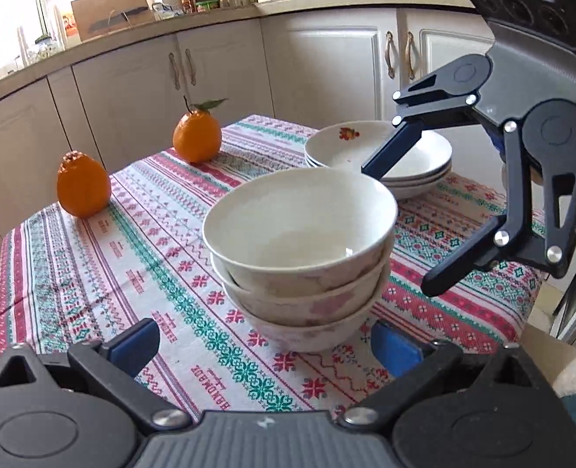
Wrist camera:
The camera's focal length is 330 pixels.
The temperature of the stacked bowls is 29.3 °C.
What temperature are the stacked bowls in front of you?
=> 29.3 °C
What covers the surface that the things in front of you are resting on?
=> A striped, patterned tablecloth
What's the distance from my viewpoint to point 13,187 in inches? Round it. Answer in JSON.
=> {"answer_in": 30}
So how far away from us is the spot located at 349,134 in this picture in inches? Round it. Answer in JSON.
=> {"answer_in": 17}
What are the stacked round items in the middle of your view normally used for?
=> Holding or serving food
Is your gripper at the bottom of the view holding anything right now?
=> No, the gripper's fingers are open with nothing between them.
